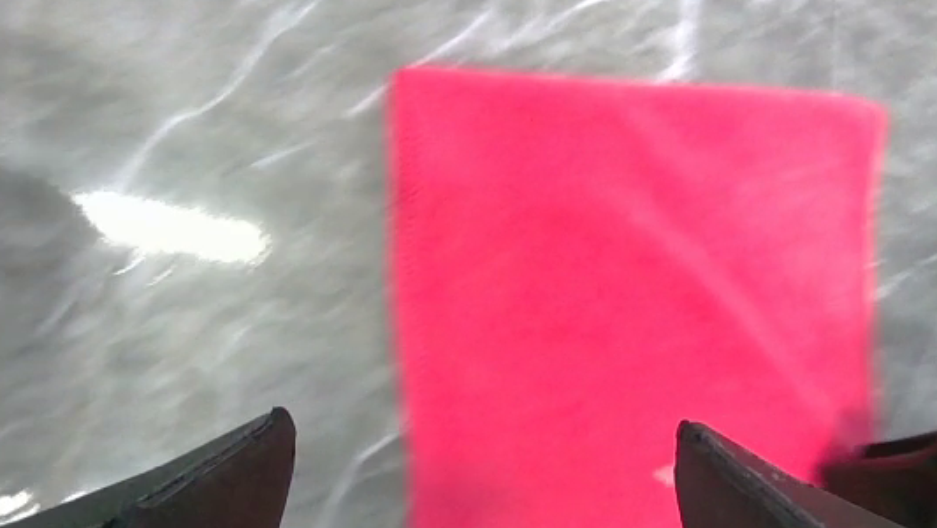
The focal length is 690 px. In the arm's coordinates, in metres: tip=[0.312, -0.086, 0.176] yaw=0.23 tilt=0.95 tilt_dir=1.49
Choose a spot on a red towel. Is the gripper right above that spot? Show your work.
Red towel: at (626, 259)
Where the gripper would land: (351, 391)
Offset right in the picture ≈ 0.134 m
Offset up in the picture ≈ 0.065 m
Picture right, in the arm's axes = (cos(yaw), sin(yaw)) = (cos(0.23), sin(0.23)) = (0.974, 0.228)
Picture up, in the arm's axes = (-sin(yaw), cos(yaw)) = (-0.228, 0.974)
Move = offset right · picture right + offset up · picture up = 0.134 · (0.974, 0.228) + 0.065 · (-0.228, 0.974) = (0.116, 0.094) m
New position = tip + move = (0.312, -0.086) + (0.116, 0.094) = (0.428, 0.008) m
Distance to move = √(0.116² + 0.094²) = 0.149 m
Lined up (within 0.02 m)? 0.149 ≥ 0.02, so no
